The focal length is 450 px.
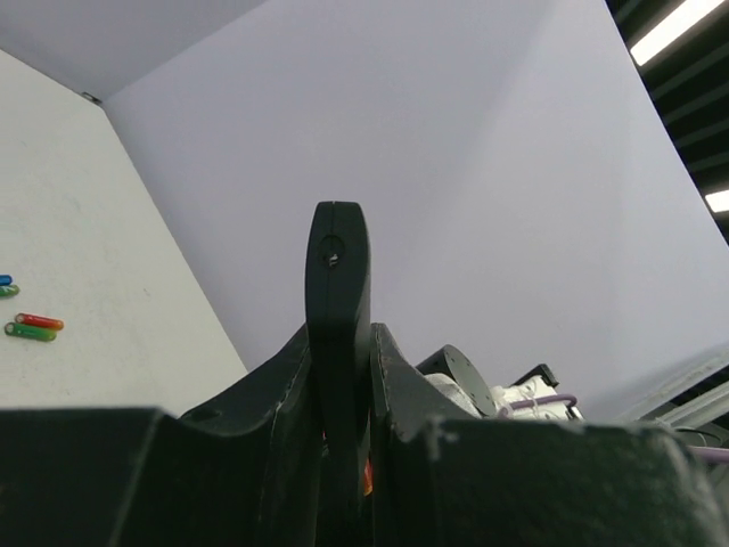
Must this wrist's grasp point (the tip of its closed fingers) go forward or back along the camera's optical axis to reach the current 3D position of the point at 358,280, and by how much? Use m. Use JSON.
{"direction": "back", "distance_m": 0.059}

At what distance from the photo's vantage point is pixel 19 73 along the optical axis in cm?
62.0

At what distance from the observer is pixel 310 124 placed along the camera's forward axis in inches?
32.89

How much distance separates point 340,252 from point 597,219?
83.9cm

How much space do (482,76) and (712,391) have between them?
28.00 inches

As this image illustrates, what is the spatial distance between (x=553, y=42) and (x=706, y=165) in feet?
8.427

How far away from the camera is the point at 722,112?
8.292 feet

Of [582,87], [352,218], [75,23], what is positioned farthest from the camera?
[582,87]

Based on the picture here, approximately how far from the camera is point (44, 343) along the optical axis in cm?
41.1

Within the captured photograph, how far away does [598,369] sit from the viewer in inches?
31.84

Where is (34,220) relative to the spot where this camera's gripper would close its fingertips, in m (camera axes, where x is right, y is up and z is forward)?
(-0.355, 0.081, 0.337)

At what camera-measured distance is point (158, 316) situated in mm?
622

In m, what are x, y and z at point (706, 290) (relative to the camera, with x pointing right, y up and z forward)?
(0.625, -0.021, 0.802)

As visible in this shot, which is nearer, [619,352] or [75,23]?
[75,23]

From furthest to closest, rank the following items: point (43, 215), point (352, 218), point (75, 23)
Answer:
point (75, 23)
point (43, 215)
point (352, 218)

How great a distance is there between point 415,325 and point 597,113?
50.8cm

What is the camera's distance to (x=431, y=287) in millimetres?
822

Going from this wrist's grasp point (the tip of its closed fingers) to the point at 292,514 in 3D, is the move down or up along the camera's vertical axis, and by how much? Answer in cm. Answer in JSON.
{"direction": "down", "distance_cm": 2.4}

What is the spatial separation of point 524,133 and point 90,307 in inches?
29.12

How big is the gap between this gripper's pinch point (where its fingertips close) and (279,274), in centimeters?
70.4

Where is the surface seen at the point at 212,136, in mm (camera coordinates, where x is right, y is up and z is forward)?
(-285, 271, 848)

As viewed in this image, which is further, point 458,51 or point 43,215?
point 458,51

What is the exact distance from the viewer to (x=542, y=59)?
81.1 cm

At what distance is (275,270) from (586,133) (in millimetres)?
622

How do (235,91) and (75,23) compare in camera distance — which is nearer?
(75,23)

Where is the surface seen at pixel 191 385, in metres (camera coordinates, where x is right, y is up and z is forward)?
(-0.231, -0.146, 0.606)

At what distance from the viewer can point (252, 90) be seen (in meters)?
0.844
